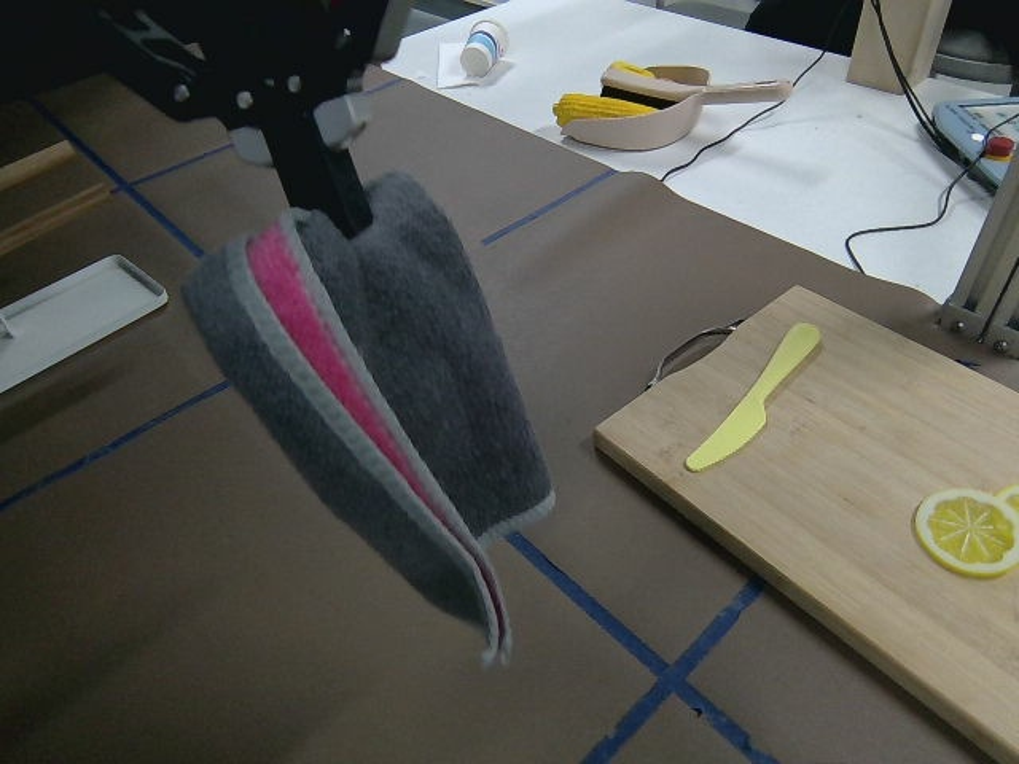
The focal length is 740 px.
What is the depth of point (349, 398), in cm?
23.9
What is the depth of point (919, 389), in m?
0.519
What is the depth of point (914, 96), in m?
1.064
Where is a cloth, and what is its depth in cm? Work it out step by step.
Position in the image: (362, 349)
Opposite edges: (309, 483), (508, 369)
Size in the image = sqrt((508 - 309)^2 + (483 - 369)^2) = 229 px
Actual size ≈ 8.3 cm
Distance from the camera = focal length * actual size / size in the image = 740 * 8.3 / 229 = 26.8 cm
